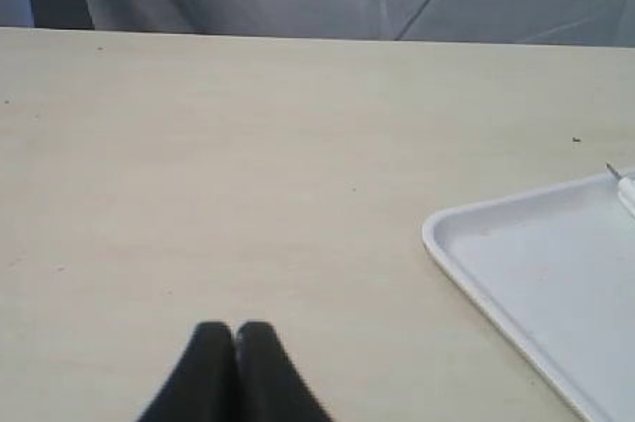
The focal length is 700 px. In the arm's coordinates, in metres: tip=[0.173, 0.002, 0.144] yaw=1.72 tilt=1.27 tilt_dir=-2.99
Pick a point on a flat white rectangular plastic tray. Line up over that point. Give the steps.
Flat white rectangular plastic tray: pixel (571, 302)
Spot straight below the gripper: below the picture
Error right in the picture ≈ 0.179 m
Error up in the picture ≈ 0.178 m
Picture right, in the arm's axes = (cos(yaw), sin(yaw)) = (cos(1.72), sin(1.72)) = (-0.149, 0.989)
Picture up, in the arm's axes = (-sin(yaw), cos(yaw)) = (-0.989, -0.149)
Move = error right × picture right + error up × picture up = 0.179 × (-0.149, 0.989) + 0.178 × (-0.989, -0.149) = (-0.203, 0.151) m
Goal = tip + move = (0.173, 0.002) + (-0.203, 0.151) = (-0.030, 0.153) m
Length of the move = √((-0.203)² + 0.151²) = 0.253 m
Lined up before moving (within 0.02 m)? 0.253 ≥ 0.02, so no
